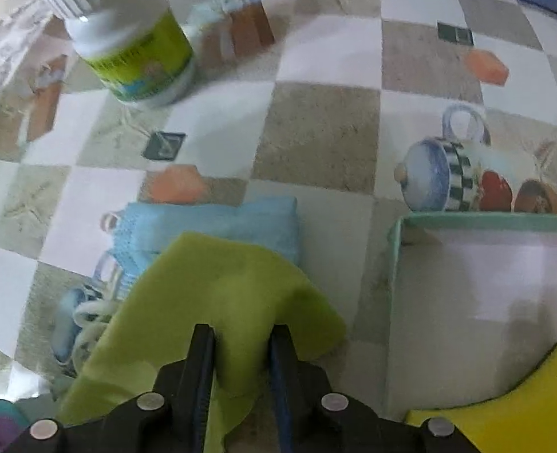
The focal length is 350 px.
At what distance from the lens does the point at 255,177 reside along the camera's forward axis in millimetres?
179

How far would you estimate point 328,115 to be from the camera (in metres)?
0.185

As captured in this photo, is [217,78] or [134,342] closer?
[134,342]

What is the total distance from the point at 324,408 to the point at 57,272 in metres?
0.179

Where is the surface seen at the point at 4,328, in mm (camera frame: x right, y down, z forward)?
(-178, 66, 172)

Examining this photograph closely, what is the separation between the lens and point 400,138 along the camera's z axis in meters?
0.173

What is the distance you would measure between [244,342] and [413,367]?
2.90 inches

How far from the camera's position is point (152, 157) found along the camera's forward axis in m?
0.196

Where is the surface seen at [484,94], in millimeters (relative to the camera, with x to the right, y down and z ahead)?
(125, -78, 174)

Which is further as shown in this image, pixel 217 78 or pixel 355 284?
pixel 217 78

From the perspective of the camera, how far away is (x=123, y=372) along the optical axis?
127 mm

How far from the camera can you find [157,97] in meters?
0.198

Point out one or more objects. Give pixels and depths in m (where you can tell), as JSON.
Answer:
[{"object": "yellow sponge", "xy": [532, 423]}, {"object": "blue mask", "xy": [217, 223], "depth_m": 0.153}, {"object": "green cloth", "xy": [223, 291], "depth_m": 0.123}]

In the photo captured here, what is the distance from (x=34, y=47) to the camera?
0.807ft

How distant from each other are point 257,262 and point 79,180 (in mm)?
148

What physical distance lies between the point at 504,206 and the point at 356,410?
0.445 ft

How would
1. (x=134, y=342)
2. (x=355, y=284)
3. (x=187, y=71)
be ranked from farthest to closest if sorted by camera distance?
(x=187, y=71), (x=355, y=284), (x=134, y=342)

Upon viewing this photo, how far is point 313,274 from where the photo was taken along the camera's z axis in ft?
0.515
